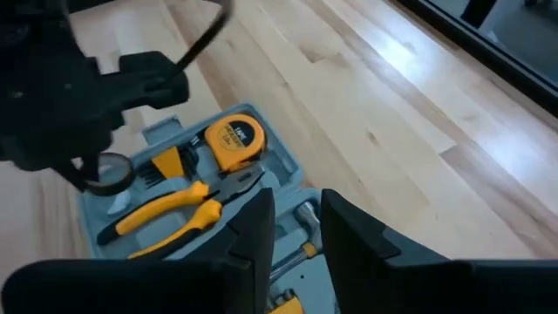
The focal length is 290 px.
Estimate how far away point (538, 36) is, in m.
1.57
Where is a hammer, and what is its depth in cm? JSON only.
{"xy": [309, 249], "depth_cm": 24.8}
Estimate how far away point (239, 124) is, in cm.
30.8
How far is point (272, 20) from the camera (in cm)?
45.1
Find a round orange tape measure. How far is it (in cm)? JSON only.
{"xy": [235, 135], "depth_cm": 30.1}
